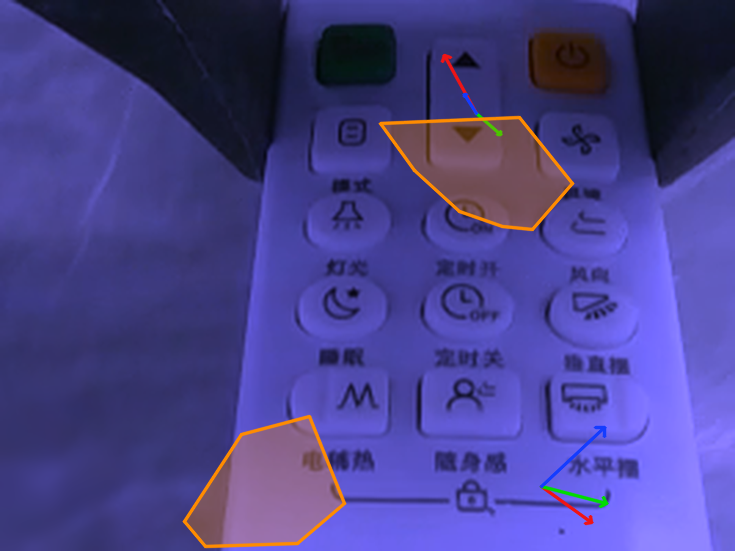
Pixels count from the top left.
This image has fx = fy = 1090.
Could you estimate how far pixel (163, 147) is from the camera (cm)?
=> roughly 18.5 centimetres
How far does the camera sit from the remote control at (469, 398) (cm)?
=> roughly 11.0 centimetres
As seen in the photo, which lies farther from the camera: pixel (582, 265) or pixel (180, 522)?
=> pixel (180, 522)
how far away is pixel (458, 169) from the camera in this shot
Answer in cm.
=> roughly 12.4 centimetres
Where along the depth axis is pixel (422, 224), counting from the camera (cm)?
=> roughly 12.1 centimetres
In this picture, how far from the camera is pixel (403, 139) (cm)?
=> roughly 12.7 centimetres
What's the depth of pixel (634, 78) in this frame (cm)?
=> roughly 13.0 centimetres
